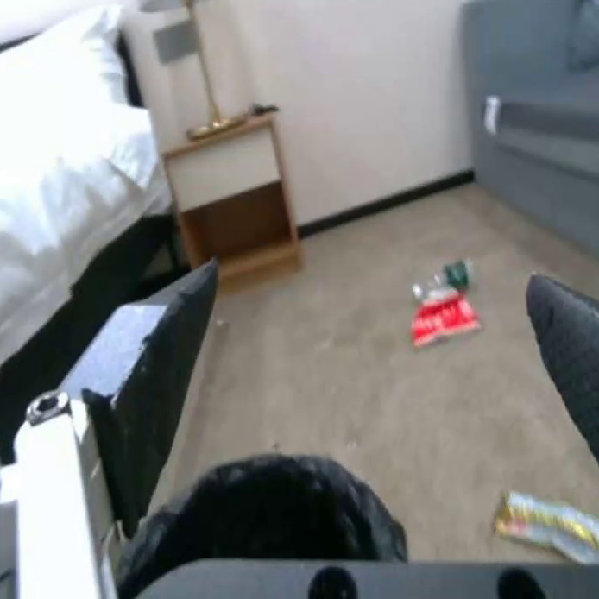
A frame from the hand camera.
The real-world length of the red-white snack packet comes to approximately 15.6 centimetres.
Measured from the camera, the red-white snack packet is 106.9 centimetres away.
